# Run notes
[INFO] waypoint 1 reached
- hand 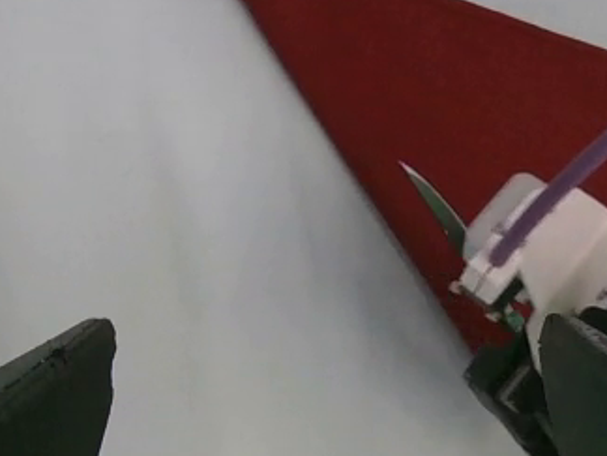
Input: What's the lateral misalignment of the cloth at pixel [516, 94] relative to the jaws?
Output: Right by 0.136 m
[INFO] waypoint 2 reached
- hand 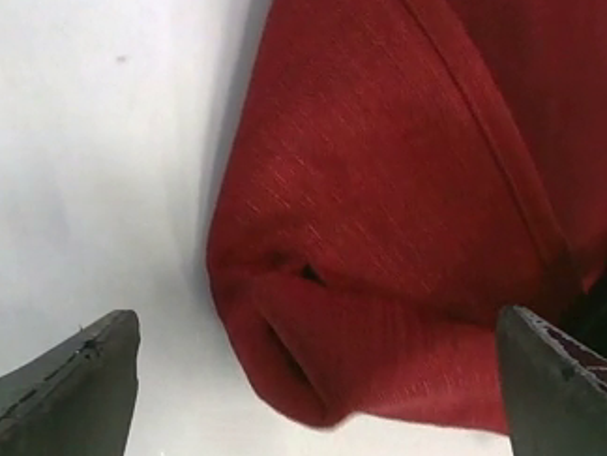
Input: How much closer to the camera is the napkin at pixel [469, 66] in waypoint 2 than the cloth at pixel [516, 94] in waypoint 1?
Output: 0.285 m
